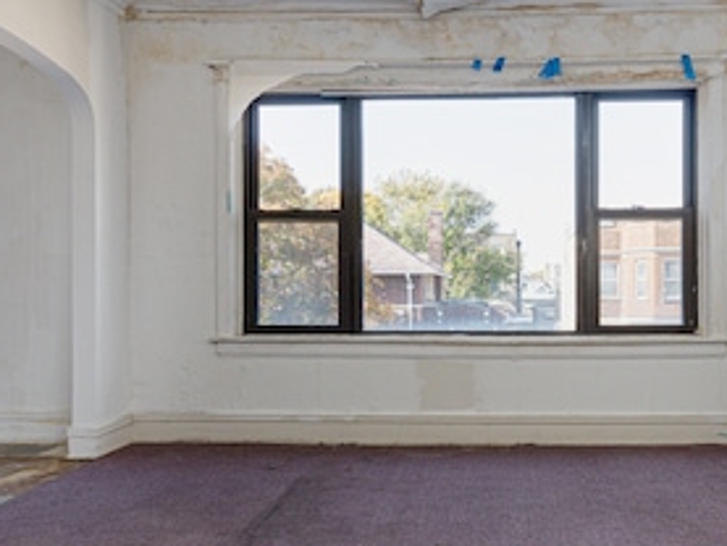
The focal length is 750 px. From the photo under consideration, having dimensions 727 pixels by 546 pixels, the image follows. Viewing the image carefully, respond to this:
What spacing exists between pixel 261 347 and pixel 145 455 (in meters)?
0.85

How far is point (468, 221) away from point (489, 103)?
724 millimetres

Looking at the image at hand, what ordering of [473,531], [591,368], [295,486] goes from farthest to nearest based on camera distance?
[591,368] → [295,486] → [473,531]

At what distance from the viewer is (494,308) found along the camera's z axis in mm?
4466

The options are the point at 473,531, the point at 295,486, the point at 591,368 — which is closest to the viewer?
the point at 473,531

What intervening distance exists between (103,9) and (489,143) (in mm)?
2296

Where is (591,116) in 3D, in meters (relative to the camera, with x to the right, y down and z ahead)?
(1.39, -0.93, 4.38)

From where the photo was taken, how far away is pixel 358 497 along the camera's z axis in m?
3.25

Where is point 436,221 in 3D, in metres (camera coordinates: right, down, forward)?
(0.48, -0.30, 4.55)

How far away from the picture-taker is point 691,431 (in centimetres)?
405

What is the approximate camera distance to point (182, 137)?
15.4 ft

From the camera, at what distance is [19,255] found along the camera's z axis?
4.79 m

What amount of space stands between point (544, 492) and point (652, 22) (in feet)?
9.04

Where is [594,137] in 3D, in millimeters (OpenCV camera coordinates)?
(1407, -808, 4381)

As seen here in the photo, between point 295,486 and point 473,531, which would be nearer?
point 473,531

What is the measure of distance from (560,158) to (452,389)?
1527 mm

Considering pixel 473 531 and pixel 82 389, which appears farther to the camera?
pixel 82 389

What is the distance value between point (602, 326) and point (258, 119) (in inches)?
95.8

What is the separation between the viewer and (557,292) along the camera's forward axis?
4.40 m

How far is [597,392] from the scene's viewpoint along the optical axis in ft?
13.7

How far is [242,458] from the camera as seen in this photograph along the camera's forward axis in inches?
162

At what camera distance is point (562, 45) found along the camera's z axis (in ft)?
14.1

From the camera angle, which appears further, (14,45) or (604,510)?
(14,45)
